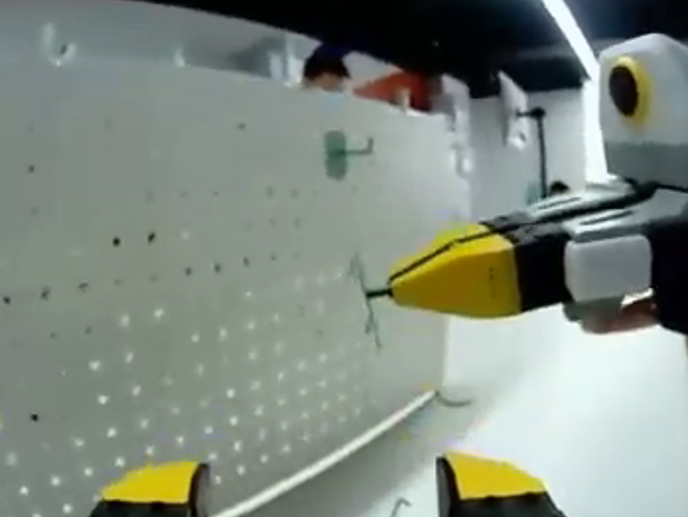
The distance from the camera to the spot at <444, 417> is 50.0 cm.
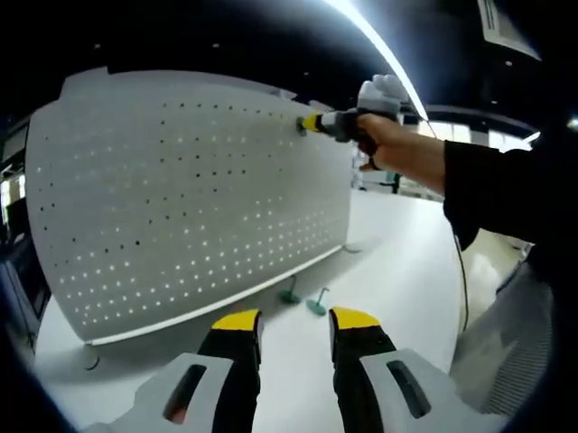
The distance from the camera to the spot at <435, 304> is 27.7 cm.
